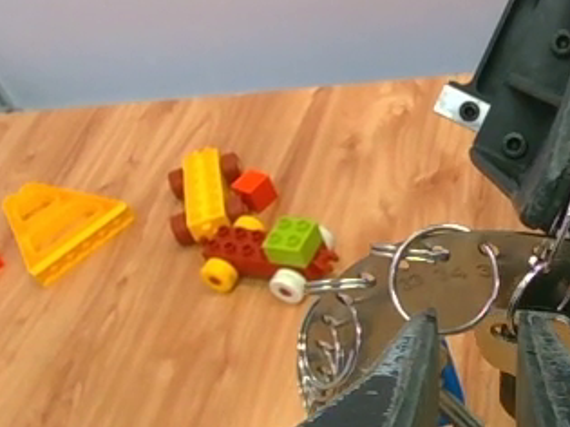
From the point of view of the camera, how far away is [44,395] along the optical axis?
627 millimetres

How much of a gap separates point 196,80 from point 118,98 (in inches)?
4.21

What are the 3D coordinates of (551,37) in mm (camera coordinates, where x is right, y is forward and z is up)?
(70, 199, 47)

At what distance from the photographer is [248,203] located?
69.9cm

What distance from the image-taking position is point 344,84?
2.683 feet

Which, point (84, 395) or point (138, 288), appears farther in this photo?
point (138, 288)

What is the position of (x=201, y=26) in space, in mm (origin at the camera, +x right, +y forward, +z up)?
(-83, 892, 200)

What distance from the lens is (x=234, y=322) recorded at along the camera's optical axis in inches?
24.33

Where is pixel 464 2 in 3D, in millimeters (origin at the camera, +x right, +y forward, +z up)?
(178, 775, 213)

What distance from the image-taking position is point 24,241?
0.76m

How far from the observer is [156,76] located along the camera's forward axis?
0.96 meters

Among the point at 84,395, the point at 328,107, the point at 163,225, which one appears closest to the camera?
the point at 84,395

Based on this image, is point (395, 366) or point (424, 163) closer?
point (395, 366)

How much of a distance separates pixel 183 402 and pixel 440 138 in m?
0.32

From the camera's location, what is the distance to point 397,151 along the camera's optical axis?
711 mm

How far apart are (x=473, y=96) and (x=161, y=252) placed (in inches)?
20.26

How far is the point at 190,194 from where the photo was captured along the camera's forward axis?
0.71 m

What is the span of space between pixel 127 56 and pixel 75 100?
0.351ft

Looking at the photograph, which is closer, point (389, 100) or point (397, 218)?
point (397, 218)

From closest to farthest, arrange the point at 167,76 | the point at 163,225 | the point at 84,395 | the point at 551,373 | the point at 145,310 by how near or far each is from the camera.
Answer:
the point at 551,373
the point at 84,395
the point at 145,310
the point at 163,225
the point at 167,76

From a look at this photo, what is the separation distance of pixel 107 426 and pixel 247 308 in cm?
12.6

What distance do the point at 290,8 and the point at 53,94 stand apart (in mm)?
334

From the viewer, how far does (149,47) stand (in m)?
0.93
